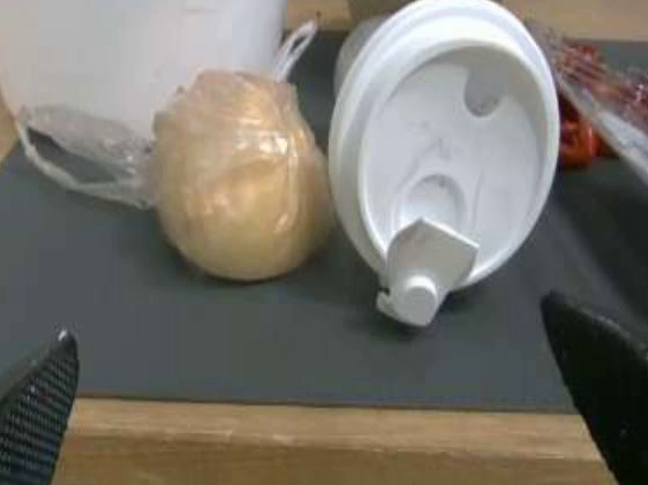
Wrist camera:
- How far does the surface at (556, 235) lie from the point of view of this shot in millimetres? Answer in a sentence.
- The depth is 293mm.
- In this image, is the lidded cup @ (445, 151) over 420mm away from the camera? Return a boolean.
- false
- Please determine how far apart the lidded cup @ (445, 151) and the surface at (93, 43) are. [millimetres] Tell me briefly.
- Roughly 191mm in a straight line.
- From this vantage point, how far off is the surface at (93, 43) in millimetres? Answer in a sentence.
- I'd estimate 292mm.
- How far off is the surface at (60, 80) from whoever took this picture in millimetres? Tell me briefly.
- 304mm or so.
- Figure out whether the surface at (637, 274) or the surface at (386, 43) is nearer the camera. Tell me briefly.
- The surface at (386, 43), it seems.
